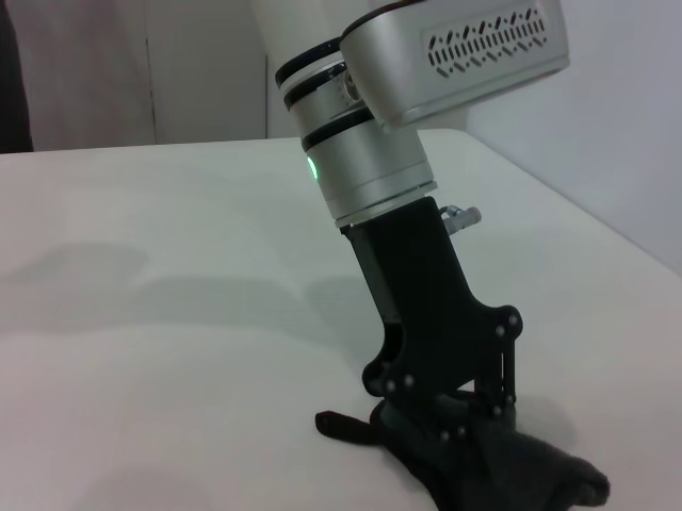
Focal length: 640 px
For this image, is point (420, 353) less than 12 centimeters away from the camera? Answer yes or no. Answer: no
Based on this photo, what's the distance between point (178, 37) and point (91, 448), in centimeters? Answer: 156.4 centimeters
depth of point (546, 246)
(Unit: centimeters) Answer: 60.2 centimeters
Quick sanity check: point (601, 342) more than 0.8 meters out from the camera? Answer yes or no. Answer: no
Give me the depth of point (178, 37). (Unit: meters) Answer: 1.725 meters
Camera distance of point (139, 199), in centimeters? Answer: 60.0 centimeters
